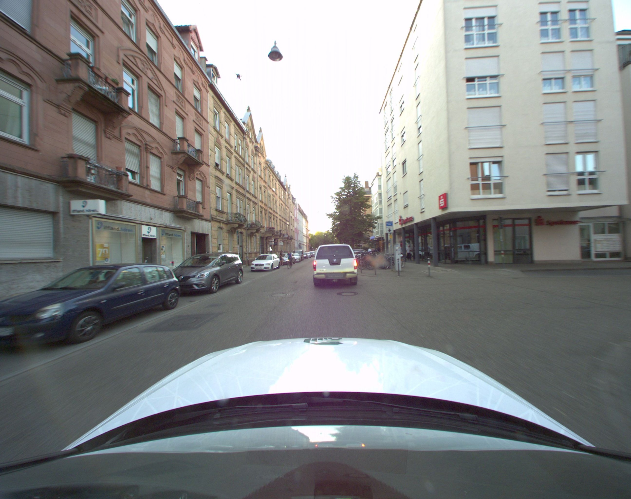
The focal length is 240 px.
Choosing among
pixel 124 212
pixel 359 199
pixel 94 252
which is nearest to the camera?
pixel 94 252

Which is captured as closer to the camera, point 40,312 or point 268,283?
point 40,312

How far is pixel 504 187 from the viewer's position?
12952 mm

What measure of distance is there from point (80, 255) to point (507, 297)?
14.6 meters

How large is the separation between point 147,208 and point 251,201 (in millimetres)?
17848

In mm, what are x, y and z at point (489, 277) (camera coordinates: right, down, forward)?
(8108, 1387, 11305)

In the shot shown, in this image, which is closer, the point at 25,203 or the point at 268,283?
the point at 25,203

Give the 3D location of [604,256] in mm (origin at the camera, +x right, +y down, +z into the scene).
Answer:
(19822, 596, 16439)

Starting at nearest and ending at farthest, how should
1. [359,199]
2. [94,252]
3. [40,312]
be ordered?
[40,312] → [94,252] → [359,199]

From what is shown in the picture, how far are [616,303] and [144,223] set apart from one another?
17.5m

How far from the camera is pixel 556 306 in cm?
558

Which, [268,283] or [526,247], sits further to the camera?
[526,247]

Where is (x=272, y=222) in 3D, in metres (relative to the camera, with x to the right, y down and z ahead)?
(-8.17, -4.29, 40.68)

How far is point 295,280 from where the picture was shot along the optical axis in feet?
41.7

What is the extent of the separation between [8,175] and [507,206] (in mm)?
20280

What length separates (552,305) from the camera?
228 inches

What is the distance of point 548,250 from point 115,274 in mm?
21621

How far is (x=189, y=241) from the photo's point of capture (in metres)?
15.9

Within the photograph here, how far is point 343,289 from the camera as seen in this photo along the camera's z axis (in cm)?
921

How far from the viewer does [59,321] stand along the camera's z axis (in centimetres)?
416

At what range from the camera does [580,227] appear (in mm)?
16618

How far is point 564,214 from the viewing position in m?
15.1

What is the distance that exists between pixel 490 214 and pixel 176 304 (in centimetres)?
1761
